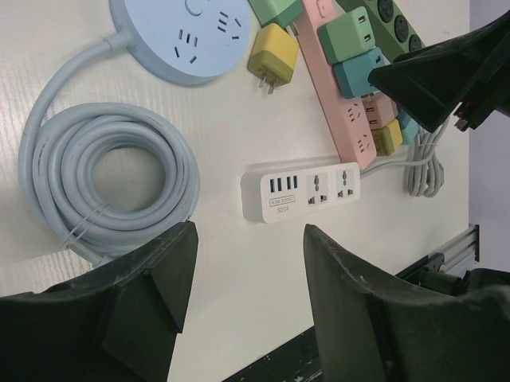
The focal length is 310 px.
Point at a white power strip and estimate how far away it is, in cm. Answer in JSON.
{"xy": [280, 195], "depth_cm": 30.4}
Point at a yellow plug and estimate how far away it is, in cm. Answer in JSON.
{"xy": [275, 51], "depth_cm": 29.4}
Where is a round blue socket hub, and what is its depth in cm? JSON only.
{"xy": [190, 41], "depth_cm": 23.8}
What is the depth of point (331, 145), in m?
0.391
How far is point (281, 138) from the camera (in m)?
0.340
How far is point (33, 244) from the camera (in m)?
0.208
